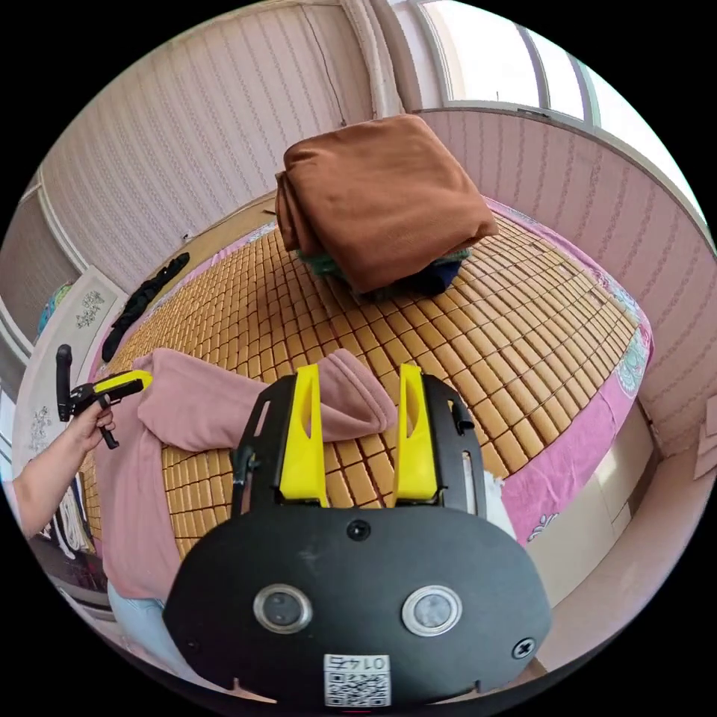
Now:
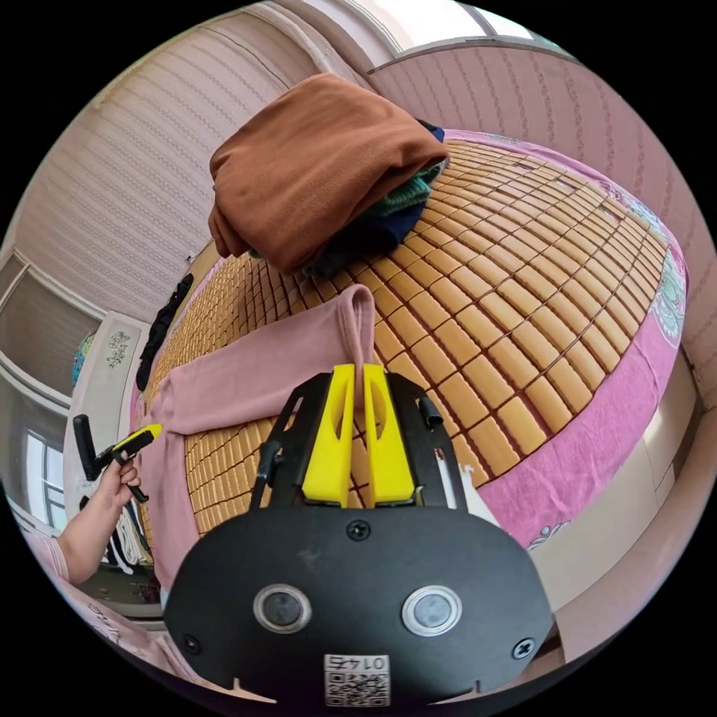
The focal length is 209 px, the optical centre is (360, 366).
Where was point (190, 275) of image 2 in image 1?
[185, 255]
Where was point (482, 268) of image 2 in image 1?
[502, 327]
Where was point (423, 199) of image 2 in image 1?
[463, 259]
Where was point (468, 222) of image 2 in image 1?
[493, 288]
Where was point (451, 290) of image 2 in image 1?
[477, 341]
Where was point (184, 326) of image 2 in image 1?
[175, 305]
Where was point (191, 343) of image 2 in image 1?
[184, 325]
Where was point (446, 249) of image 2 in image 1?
[477, 305]
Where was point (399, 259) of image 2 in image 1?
[441, 304]
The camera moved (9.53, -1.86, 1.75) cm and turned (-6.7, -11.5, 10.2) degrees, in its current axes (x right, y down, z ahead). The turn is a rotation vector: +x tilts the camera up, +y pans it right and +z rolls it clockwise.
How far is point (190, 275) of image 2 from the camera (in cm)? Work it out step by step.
In image 1: (185, 255)
Lens distortion: too large to triangulate
Depth by eye ≈ 78.4 cm
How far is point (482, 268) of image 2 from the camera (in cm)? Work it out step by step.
In image 1: (502, 327)
Lens distortion: too large to triangulate
Depth by eye ≈ 15.8 cm
